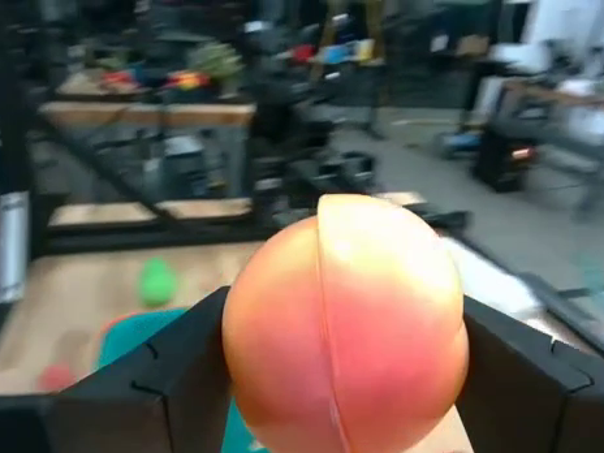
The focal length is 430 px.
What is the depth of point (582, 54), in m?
3.632
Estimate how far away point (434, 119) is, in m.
5.328
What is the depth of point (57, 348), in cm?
48.8
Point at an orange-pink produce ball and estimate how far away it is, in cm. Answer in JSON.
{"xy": [344, 339], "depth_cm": 7.6}
